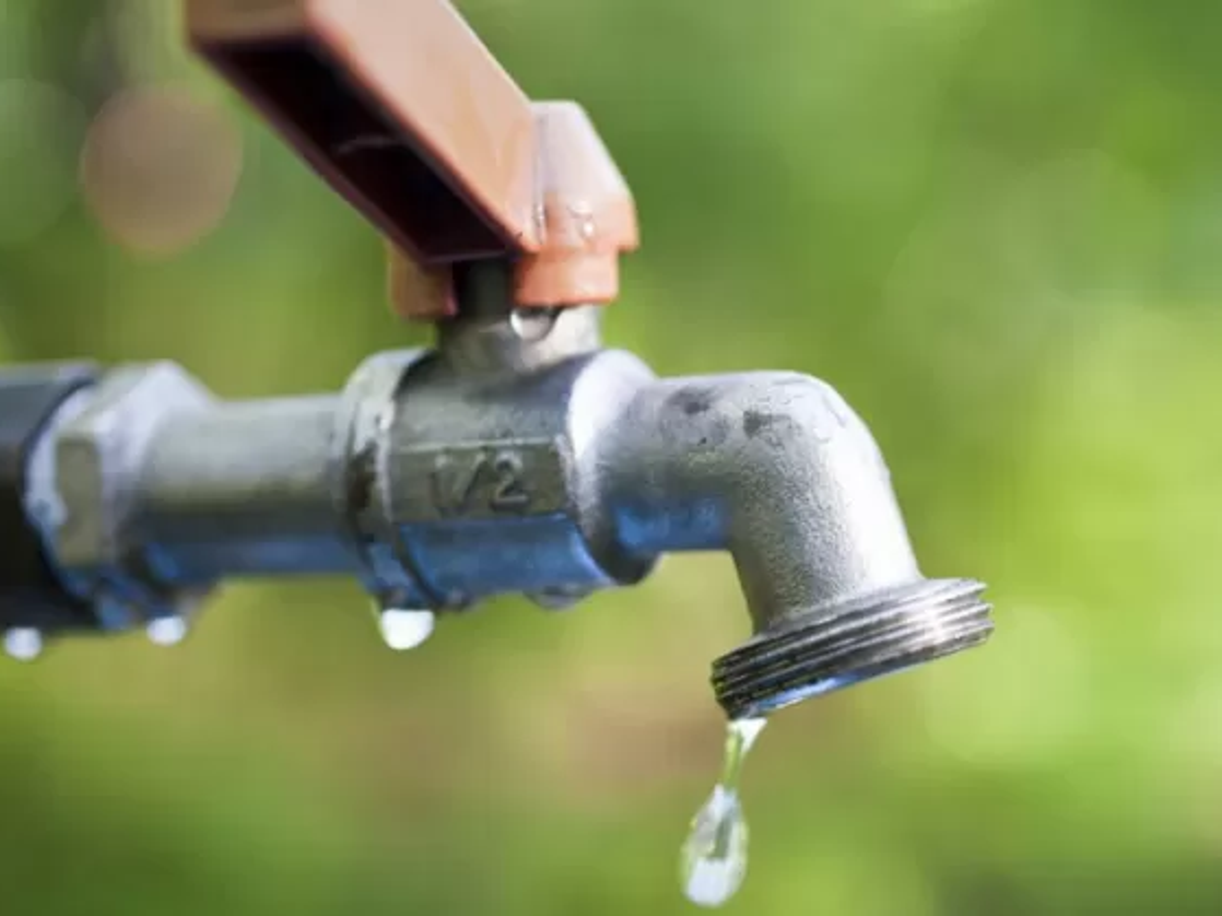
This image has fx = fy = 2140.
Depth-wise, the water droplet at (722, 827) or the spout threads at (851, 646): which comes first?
the spout threads
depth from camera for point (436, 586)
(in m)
0.212 metres
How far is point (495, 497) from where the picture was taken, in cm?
20.3 centimetres
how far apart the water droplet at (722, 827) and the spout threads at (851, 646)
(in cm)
4.6 centimetres
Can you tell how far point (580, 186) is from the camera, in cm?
20.6 centimetres
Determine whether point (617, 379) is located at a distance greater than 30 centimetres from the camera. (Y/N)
N
